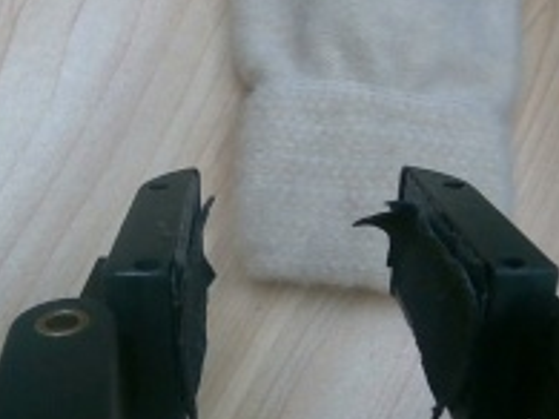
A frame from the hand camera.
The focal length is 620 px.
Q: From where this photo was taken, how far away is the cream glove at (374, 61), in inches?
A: 6.6
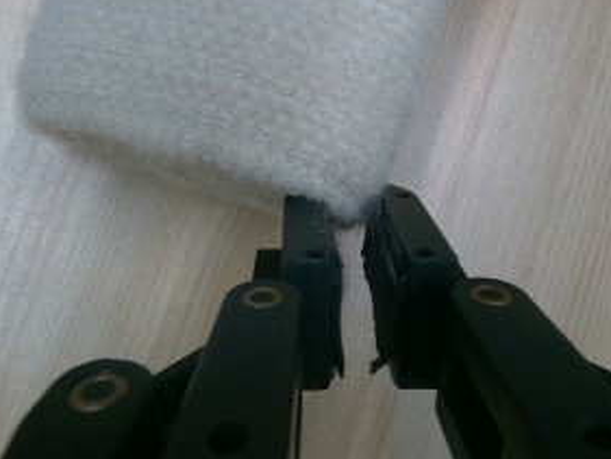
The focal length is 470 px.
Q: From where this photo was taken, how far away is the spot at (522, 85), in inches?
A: 5.2
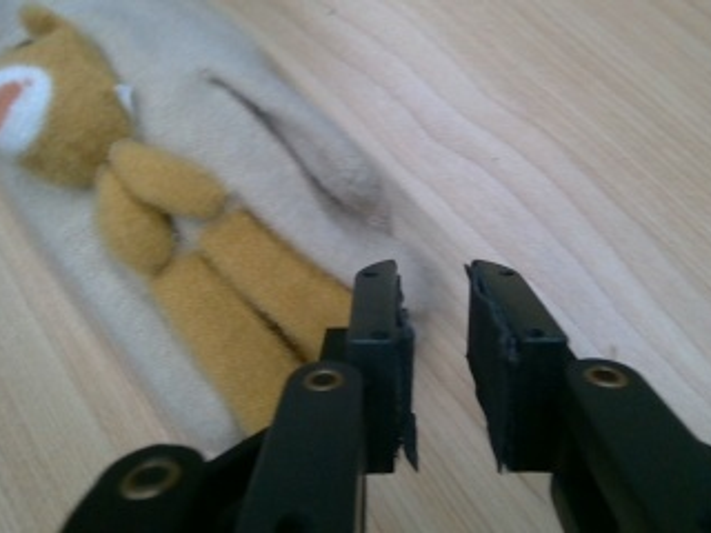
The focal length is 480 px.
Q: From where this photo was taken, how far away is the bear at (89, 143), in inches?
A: 5.2
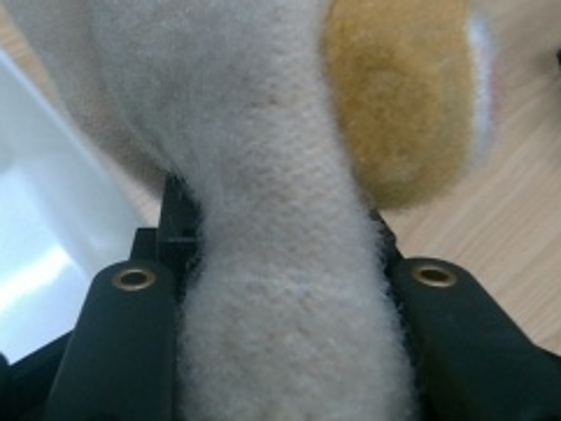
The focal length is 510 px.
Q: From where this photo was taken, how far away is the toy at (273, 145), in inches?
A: 2.9
